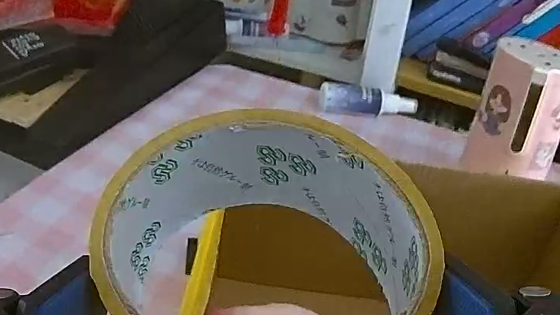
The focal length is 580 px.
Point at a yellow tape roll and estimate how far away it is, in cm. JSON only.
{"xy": [243, 156], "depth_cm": 16.2}
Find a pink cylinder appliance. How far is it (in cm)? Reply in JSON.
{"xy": [534, 79], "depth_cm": 44.6}
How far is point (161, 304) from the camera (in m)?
0.382
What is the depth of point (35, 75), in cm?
59.3
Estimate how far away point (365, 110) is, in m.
0.685
